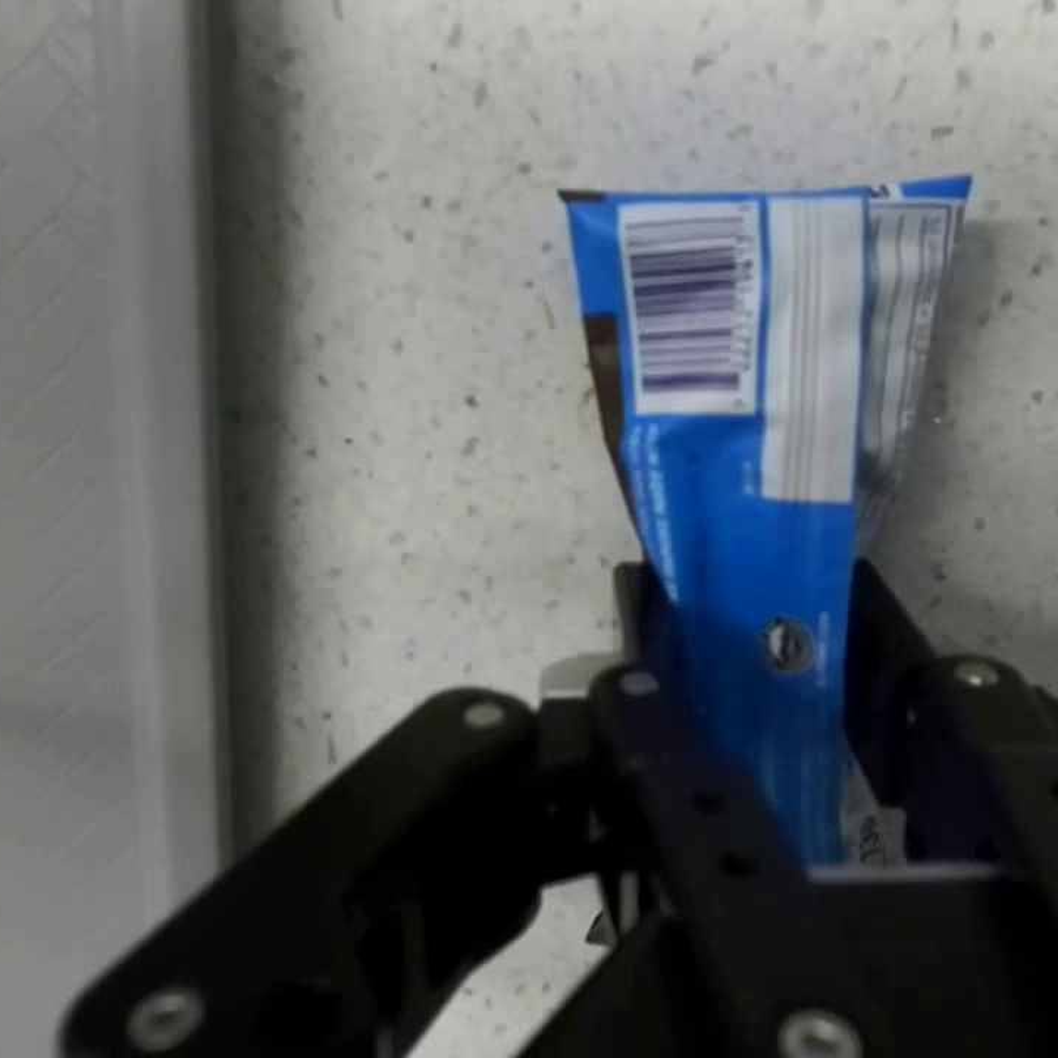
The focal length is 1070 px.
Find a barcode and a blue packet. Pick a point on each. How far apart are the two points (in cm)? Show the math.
Barcode: at (689, 240), depth: about 13.9 cm
Blue packet: at (760, 296), depth: about 13.8 cm
Difference in the image plane: about 1.2 cm
Depth difference = 13.9 - 13.8 = 0.1 cm
Distance = sqrt(difference in the image plane^2 + depth difference^2) = sqrt(1.2^2 + 0.1^2) = 1.2 cm
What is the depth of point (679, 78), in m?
0.158
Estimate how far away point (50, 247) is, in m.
0.167
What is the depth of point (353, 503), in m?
0.179
